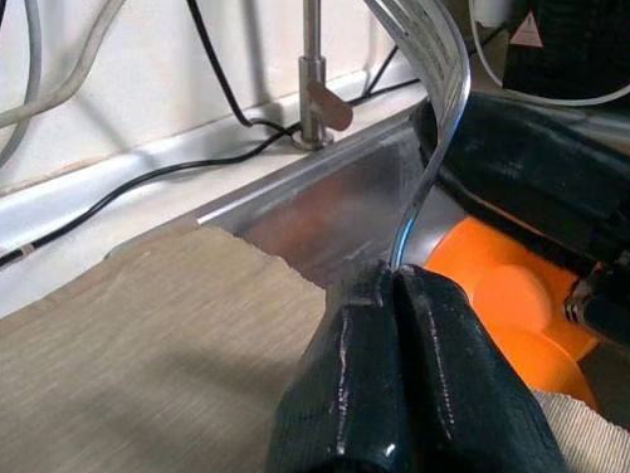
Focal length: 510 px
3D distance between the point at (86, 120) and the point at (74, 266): 4.9 in
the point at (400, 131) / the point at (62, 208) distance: 14.4 in
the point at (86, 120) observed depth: 16.7 in
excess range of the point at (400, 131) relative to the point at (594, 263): 18.0 in
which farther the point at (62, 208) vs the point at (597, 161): the point at (62, 208)
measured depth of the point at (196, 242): 15.0 in
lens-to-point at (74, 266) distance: 15.0 in
